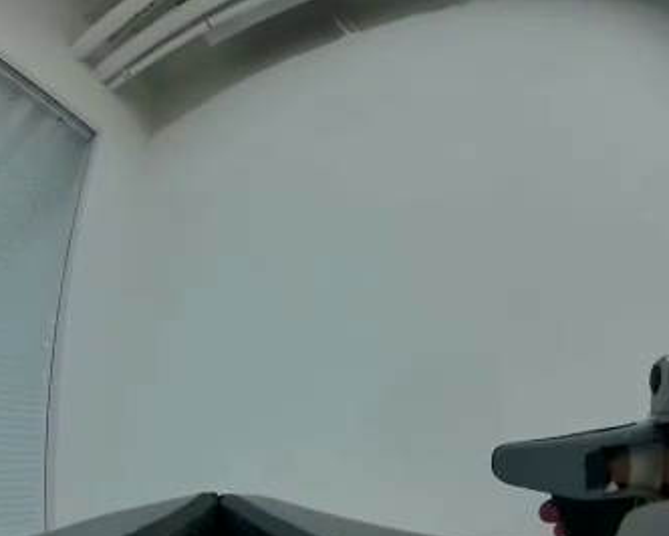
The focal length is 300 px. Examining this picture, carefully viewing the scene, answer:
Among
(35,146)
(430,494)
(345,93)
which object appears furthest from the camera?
(345,93)

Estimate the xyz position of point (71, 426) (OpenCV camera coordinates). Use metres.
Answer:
(-0.657, 0.389, 0.504)

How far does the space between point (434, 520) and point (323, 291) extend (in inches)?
22.32

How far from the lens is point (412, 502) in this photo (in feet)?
1.729

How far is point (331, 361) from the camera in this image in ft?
2.255

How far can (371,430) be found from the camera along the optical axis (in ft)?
1.985

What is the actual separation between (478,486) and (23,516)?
3.355ft

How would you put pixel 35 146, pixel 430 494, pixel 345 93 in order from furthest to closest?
pixel 345 93
pixel 35 146
pixel 430 494

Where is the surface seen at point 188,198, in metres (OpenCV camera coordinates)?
(-0.506, -0.276, 1.039)

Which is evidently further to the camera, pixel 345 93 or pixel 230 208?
pixel 345 93

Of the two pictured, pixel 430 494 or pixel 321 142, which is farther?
pixel 321 142

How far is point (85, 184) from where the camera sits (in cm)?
84.4

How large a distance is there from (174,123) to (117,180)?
17.88 inches

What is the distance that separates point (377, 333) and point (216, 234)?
22.68 inches

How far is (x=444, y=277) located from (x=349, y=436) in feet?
1.355

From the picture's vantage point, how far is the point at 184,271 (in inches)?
35.14

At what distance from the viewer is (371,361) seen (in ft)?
2.216

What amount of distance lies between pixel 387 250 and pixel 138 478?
0.925m

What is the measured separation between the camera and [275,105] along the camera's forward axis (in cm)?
115.4

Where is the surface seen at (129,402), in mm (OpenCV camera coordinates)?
(-601, 392, 707)

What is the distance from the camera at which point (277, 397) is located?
2.176 ft

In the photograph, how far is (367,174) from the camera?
911mm

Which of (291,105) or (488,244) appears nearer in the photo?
(488,244)
